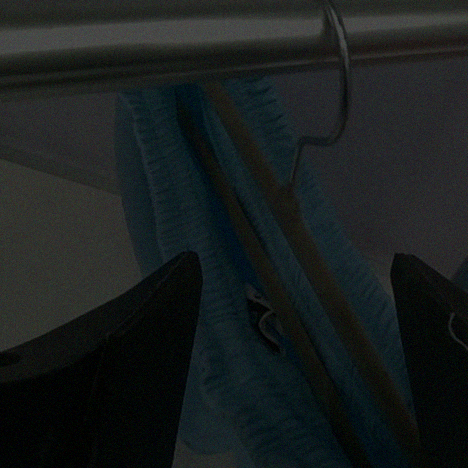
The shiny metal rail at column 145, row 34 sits 8 cm from the gripper's fingertips.
